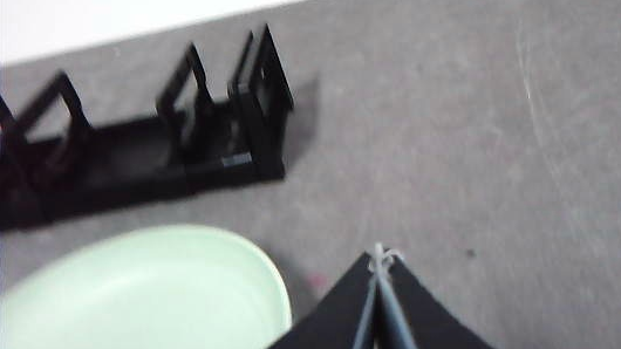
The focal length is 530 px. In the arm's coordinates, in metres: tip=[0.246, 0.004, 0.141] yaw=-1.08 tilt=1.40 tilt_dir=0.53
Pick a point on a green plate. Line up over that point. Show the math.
Green plate: at (134, 321)
Going straight down, the gripper lands: below the picture
Gap right in the picture ≈ -0.168 m
Gap up in the picture ≈ 0.112 m
Picture right, in the arm's axes = (cos(yaw), sin(yaw)) = (cos(-1.08), sin(-1.08)) = (0.471, -0.882)
Picture up, in the arm's axes = (-sin(yaw), cos(yaw)) = (0.882, 0.471)
Move = gap right * picture right + gap up * picture up = -0.168 * (0.471, -0.882) + 0.112 * (0.882, 0.471) = (0.020, 0.201) m
Goal = tip + move = (0.246, 0.004) + (0.020, 0.201) = (0.266, 0.205) m
Length of the move = sqrt(0.020^2 + 0.201^2) = 0.202 m
Lined up before moving (within 0.02 m)? 0.202 >= 0.02, so no
